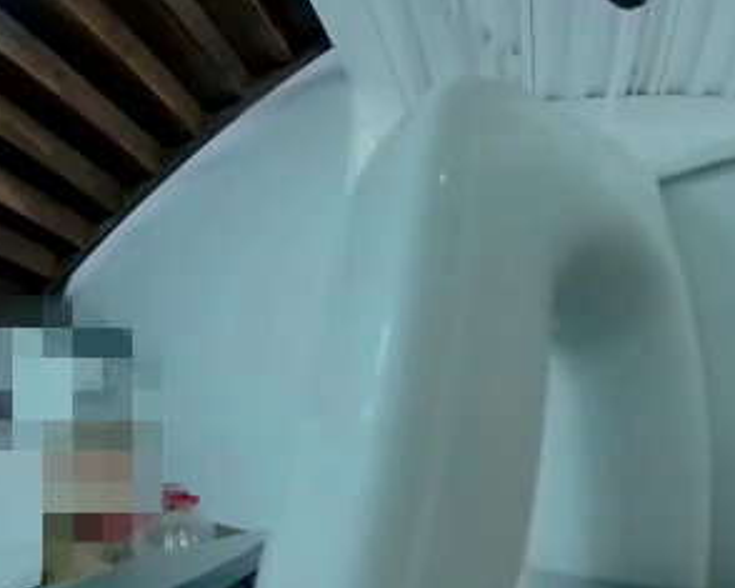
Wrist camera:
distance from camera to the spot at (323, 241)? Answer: About 136.7 cm.
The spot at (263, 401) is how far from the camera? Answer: About 118.8 cm.
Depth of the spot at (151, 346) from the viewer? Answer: About 142.7 cm.
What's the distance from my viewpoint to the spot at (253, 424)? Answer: About 116.6 cm.
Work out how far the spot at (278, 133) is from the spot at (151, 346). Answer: About 113.2 cm.
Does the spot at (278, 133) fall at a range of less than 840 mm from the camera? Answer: No.
